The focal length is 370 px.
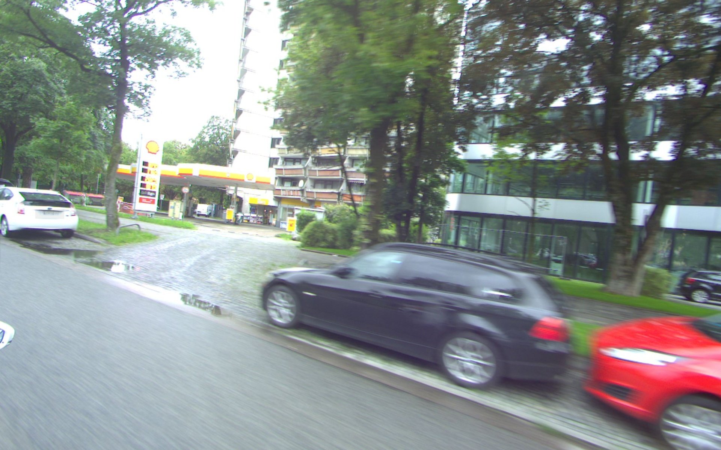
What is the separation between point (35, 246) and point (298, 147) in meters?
8.81

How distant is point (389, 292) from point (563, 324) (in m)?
1.88

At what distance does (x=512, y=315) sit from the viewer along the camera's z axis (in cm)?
393

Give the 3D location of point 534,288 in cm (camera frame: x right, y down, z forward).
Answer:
(182, 55, 391)

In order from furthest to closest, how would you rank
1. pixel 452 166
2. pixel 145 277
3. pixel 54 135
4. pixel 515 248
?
1. pixel 515 248
2. pixel 452 166
3. pixel 54 135
4. pixel 145 277

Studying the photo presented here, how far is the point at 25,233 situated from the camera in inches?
494

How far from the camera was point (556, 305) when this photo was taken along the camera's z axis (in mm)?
3856

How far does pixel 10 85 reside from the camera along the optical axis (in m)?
19.9

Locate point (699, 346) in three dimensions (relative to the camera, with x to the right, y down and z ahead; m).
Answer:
(2.94, 0.93, 3.23)

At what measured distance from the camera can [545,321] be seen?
12.4ft

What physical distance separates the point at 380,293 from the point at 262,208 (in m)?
51.6

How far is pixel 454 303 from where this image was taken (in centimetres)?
419

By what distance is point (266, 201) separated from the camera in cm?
5125

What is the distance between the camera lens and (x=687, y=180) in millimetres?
11953

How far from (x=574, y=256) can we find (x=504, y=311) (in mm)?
20728

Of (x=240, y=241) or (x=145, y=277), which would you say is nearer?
(x=145, y=277)

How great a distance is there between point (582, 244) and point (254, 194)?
140 ft

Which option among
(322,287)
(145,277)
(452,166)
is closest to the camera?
(322,287)

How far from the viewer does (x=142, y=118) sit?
16.0 m

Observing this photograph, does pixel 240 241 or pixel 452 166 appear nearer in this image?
pixel 240 241

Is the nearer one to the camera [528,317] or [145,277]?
[528,317]

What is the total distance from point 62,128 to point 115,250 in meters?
8.40

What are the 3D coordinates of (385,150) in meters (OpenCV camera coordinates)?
(0.53, -1.83, 8.29)
